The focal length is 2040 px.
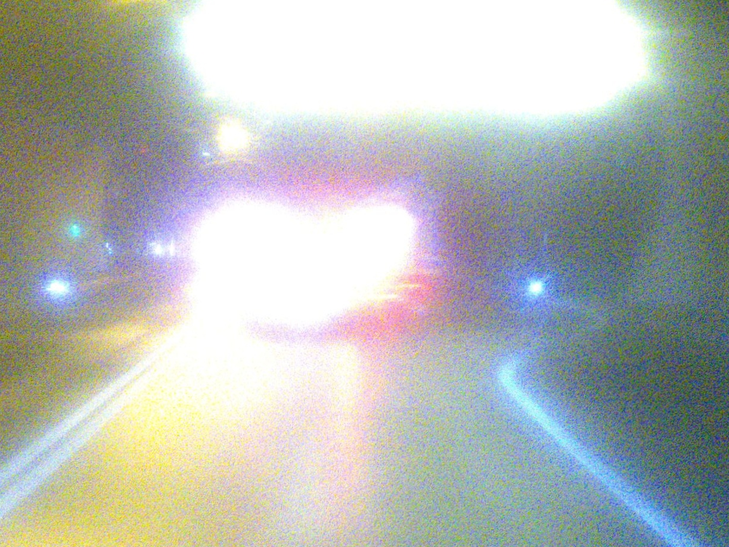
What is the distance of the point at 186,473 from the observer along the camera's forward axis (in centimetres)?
3786

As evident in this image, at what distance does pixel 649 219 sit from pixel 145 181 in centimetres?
936

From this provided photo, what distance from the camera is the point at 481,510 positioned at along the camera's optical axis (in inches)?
1493

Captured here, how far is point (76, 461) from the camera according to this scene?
13293mm

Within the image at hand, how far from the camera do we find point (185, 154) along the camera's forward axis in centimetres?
3788

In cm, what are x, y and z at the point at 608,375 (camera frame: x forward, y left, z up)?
(3784, -452, -188)

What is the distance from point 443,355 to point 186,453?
508 cm

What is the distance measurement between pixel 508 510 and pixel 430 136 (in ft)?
23.1

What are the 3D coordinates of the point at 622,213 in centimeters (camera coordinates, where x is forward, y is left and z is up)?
(3792, -478, 111)

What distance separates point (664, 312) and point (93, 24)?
11.8 meters

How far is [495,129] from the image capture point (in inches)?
1496

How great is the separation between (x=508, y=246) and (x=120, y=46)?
26.5 ft

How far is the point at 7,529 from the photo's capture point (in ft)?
33.9

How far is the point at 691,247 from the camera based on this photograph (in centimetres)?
3782

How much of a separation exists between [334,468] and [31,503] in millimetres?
26700

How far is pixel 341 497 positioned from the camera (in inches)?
1497

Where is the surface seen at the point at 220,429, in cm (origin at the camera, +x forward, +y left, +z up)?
(3804, 268, -288)

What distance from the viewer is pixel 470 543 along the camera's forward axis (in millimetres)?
37723
